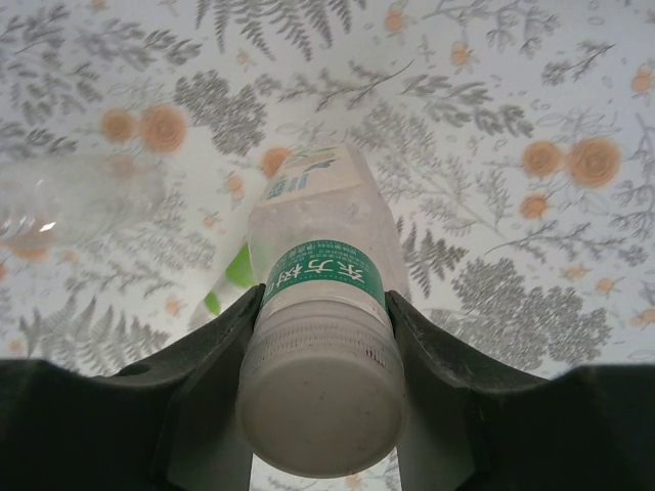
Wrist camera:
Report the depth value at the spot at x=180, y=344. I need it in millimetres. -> In this image, the depth of the spot at x=180, y=344 is roughly 92 mm.
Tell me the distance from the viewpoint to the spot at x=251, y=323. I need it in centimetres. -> The spot at x=251, y=323 appears at a camera distance of 11.4 cm.
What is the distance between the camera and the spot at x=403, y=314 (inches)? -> The depth of the spot at x=403, y=314 is 4.5 in.
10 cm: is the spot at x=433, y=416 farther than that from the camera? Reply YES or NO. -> NO
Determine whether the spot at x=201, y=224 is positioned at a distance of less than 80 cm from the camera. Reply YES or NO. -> YES
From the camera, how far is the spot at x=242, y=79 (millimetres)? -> The distance from the camera to the spot at x=242, y=79 is 333 mm.
